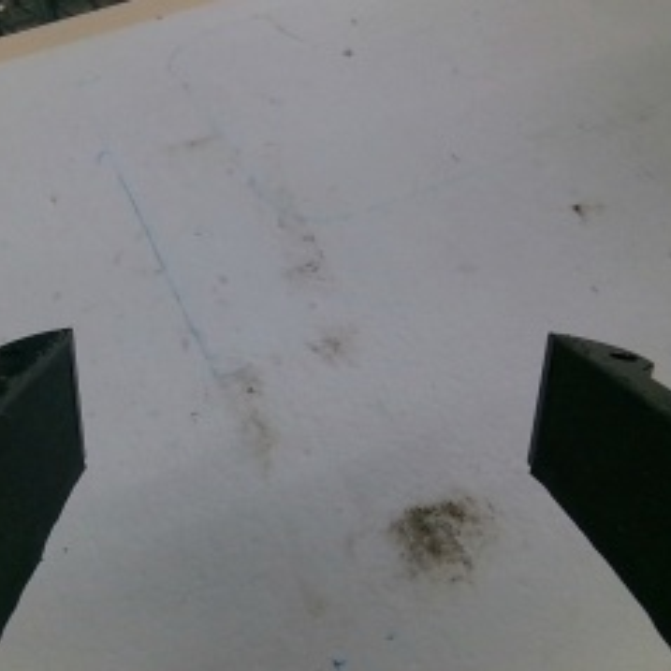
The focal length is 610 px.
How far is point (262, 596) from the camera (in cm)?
17.5
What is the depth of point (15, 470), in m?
0.079
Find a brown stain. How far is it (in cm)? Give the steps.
Pixel: (439, 529)
Edge pixels: (394, 540), (481, 540)
Apparent size = 481 - 394 = 87 px
Physical size ~ 2.6 cm
Distance = focal length * physical size / apparent size = 610 * 2.6 / 87 = 18.2 cm
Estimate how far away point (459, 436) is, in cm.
20.0
